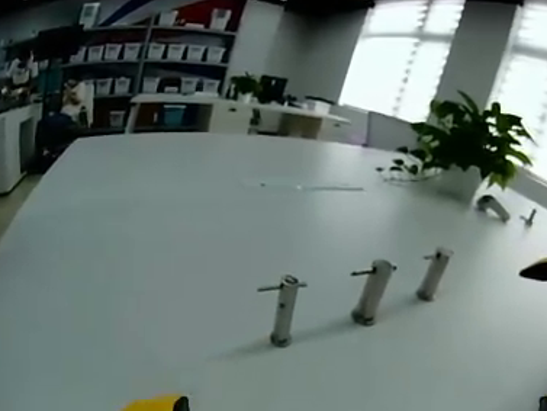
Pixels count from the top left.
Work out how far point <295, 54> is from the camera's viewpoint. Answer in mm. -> approx. 5427 millimeters
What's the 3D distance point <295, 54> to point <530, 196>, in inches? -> approx. 190.4 inches
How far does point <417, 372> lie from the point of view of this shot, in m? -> approx. 0.215 meters
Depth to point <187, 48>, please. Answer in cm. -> approx. 450.8 centimeters
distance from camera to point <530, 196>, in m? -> approx. 1.851 meters
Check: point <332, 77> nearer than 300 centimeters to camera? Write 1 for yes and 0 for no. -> 0
